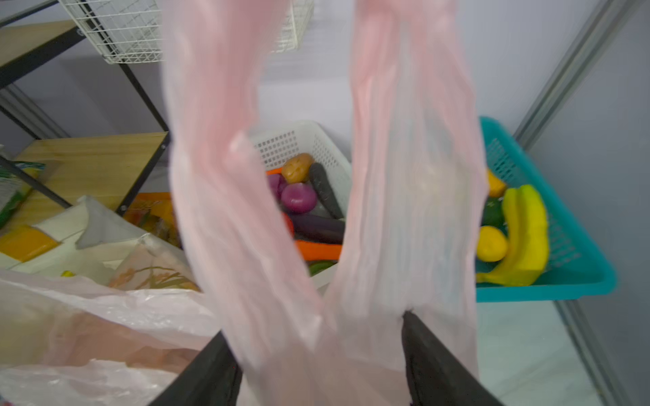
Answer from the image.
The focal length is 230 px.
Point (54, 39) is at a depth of 253 millimeters.
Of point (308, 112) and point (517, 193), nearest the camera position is point (517, 193).
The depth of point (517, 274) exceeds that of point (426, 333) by 274 millimeters.
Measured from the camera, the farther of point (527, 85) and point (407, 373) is point (527, 85).
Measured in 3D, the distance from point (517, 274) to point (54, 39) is 670 millimeters.
